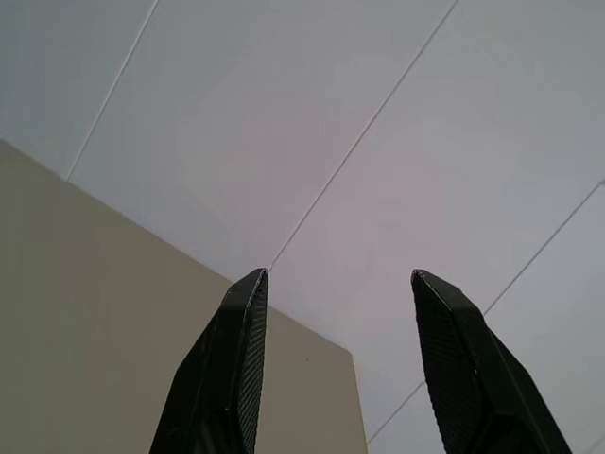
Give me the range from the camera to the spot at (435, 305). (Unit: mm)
~86 millimetres
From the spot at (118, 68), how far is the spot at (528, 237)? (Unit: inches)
~31 inches
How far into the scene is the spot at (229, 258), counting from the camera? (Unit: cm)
~73 centimetres
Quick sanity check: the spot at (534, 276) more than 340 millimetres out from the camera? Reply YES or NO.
YES
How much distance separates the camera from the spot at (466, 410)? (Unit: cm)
~7 centimetres
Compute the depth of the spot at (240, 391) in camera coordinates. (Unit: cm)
~7 centimetres
